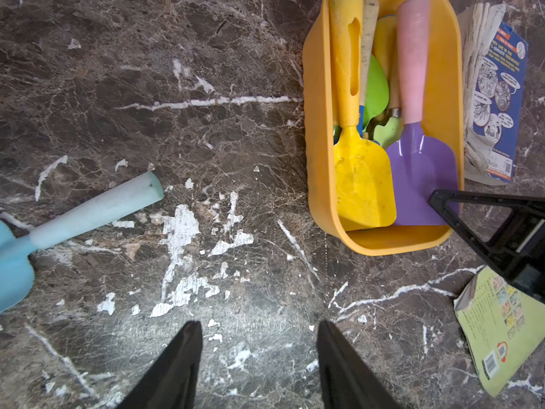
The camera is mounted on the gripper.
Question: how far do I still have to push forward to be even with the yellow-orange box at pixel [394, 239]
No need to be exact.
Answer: 13cm or so.

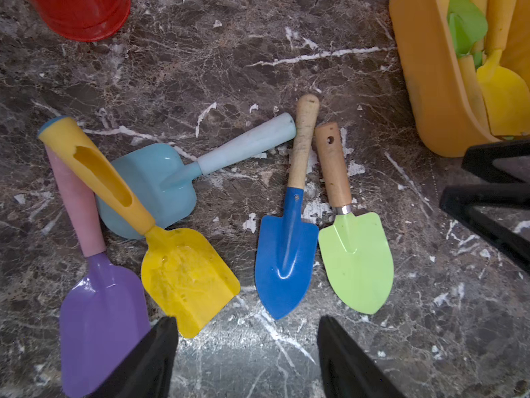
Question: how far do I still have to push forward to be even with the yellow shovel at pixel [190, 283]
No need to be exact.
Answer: 10cm or so.

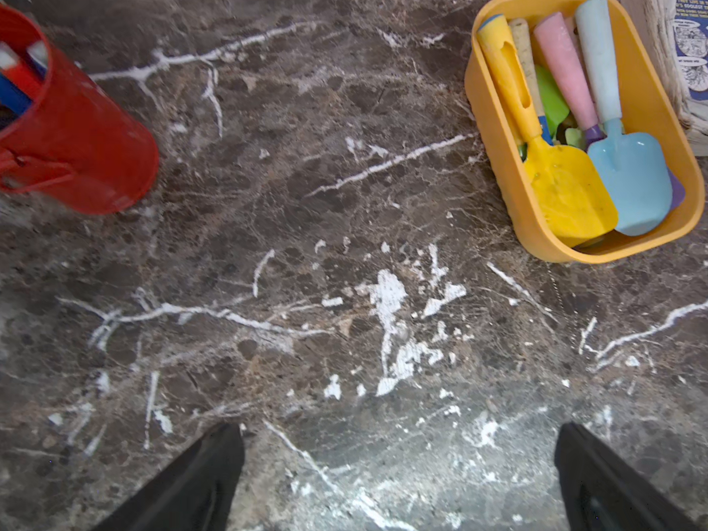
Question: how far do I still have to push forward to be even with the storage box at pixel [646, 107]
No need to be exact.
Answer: 29cm or so.

